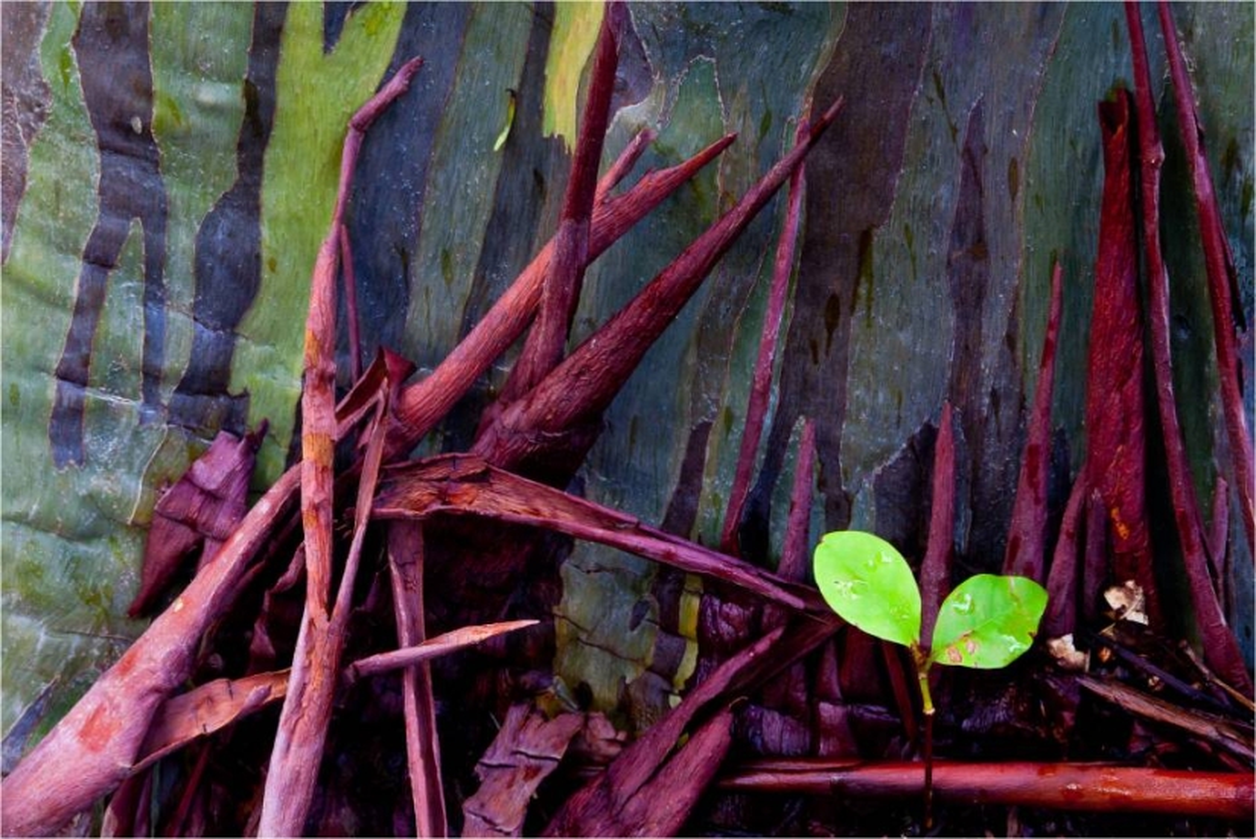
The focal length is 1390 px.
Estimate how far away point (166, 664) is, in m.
0.525
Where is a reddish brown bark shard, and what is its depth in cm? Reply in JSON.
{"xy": [1119, 360], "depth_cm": 54.8}
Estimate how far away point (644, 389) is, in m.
0.572
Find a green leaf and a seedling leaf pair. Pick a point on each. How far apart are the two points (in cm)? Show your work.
Green leaf: pixel (870, 585), depth ≈ 51.9 cm
Seedling leaf pair: pixel (897, 612), depth ≈ 51.2 cm
Offset in the image plane ≈ 1.3 cm
Depth offset = 51.9 - 51.2 = 0.7 cm
Total distance = sqrt(offset in the image plane^2 + depth offset^2) = sqrt(1.3^2 + 0.7^2) = 1.5 cm
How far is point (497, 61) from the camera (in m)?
0.572
